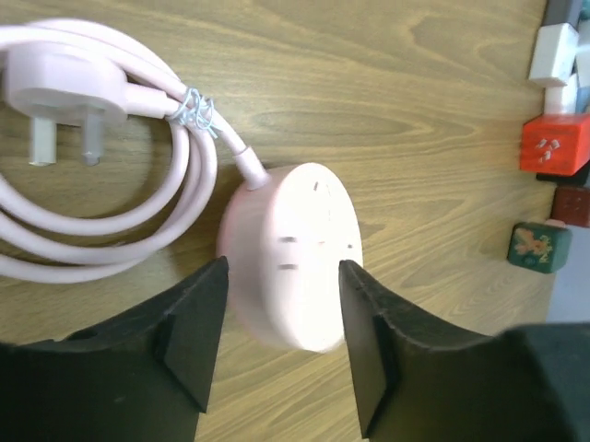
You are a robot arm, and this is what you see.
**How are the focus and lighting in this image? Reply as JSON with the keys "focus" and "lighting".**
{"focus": "slightly soft", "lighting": "fairly even"}

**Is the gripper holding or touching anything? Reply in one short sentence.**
Its fingers are either side of a round, pale object, but it isn't clear whether they are touching it.

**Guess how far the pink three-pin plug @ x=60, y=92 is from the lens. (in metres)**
0.117 metres

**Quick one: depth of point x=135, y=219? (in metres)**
0.161 metres

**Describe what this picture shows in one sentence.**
Two black gripper fingers are positioned around a round, pale pink extension socket on a wooden surface, with its coiled cable and plug to the left and some small coloured blocks at the right edge.

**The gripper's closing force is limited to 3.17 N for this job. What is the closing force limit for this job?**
3.17 N

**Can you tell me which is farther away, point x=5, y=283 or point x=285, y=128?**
point x=285, y=128

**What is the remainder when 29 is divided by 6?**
The remainder is 5.

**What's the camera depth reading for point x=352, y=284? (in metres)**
0.119 metres

